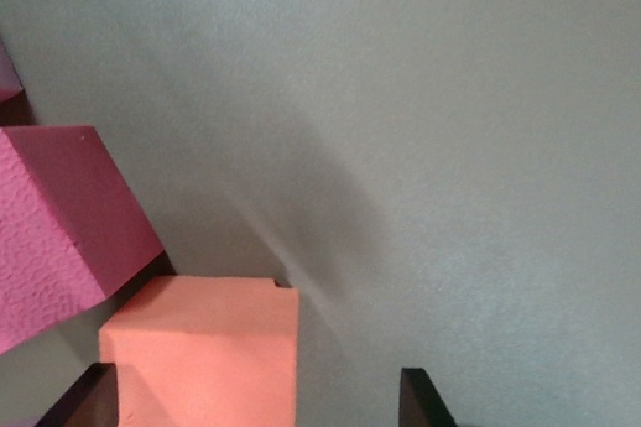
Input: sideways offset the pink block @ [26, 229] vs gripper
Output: Left: 70 millimetres
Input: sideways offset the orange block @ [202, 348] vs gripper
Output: Left: 17 millimetres
